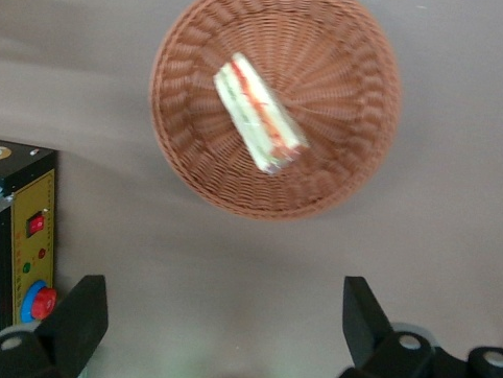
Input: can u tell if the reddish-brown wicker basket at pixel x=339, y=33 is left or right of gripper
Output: Right
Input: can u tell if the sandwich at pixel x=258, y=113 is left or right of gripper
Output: Right
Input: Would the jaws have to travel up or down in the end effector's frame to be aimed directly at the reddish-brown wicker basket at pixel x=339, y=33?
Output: Up
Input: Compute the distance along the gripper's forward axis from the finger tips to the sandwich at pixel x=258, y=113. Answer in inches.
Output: 11.4 in
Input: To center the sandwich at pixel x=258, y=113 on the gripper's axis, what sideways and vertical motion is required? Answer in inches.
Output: Right by 0.5 in / up by 1.9 in
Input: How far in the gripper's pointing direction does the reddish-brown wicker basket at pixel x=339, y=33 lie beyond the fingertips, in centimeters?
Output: 34.6 cm
